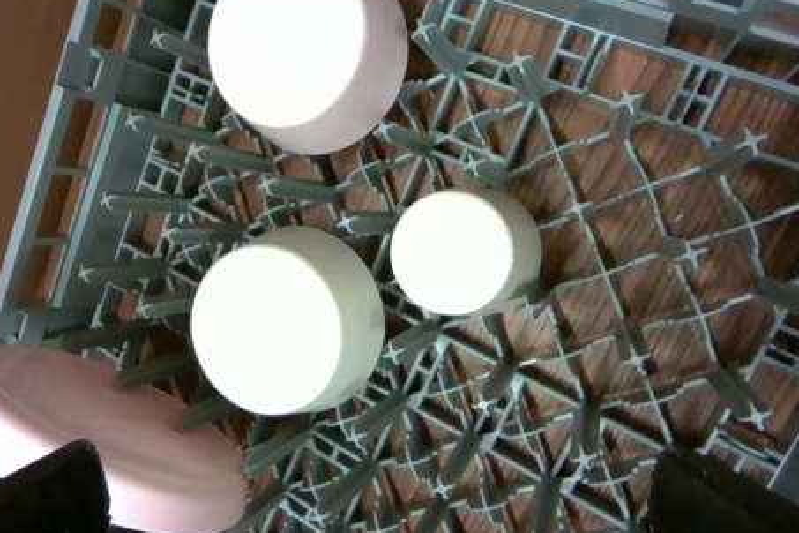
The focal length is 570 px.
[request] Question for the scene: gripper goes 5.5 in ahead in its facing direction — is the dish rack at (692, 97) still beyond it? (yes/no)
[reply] Yes
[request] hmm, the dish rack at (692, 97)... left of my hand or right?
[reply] Right
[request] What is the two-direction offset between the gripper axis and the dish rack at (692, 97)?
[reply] 6.9 in right, then 0.9 in up
